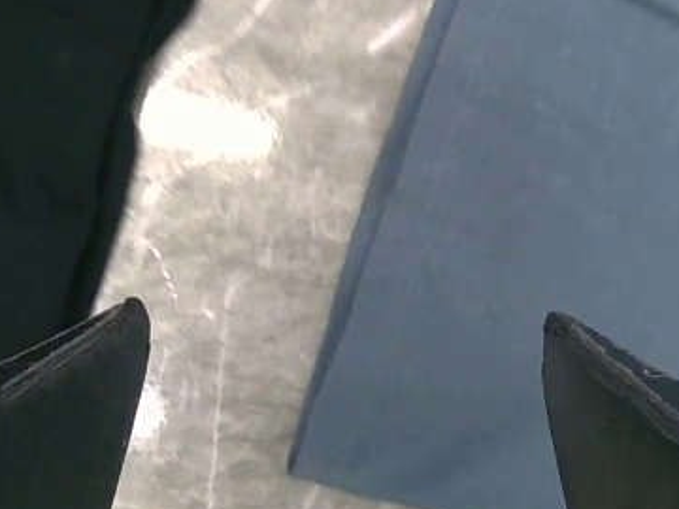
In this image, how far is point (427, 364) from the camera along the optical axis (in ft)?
0.99

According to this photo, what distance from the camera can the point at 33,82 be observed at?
0.836 feet

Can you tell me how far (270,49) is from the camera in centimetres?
28.8

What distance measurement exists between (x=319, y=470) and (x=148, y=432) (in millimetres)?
69

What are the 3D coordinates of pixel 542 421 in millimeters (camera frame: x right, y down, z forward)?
(86, 71, 311)

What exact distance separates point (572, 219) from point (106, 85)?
19.0 centimetres

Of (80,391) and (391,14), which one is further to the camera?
(391,14)

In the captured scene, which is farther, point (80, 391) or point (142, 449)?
point (142, 449)

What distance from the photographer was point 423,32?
295 millimetres

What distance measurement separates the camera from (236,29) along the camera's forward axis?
0.938 ft

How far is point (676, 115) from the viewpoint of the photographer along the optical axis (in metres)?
0.31

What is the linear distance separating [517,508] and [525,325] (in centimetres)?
7.8

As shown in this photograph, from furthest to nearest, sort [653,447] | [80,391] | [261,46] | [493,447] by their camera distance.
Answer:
[493,447]
[261,46]
[80,391]
[653,447]

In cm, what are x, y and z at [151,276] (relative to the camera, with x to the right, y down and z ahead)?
(-7.2, 0.8, 28.8)

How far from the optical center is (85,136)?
259 millimetres

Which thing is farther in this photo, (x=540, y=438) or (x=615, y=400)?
(x=540, y=438)

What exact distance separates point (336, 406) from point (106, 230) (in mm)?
112

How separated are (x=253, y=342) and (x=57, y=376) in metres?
0.18

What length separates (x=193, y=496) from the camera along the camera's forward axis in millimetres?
295

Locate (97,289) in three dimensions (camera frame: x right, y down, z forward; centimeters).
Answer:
(-9.1, 1.3, 28.3)

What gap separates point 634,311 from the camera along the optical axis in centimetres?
31.1

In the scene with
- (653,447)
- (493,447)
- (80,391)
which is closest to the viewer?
(653,447)

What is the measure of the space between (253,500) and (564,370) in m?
0.20
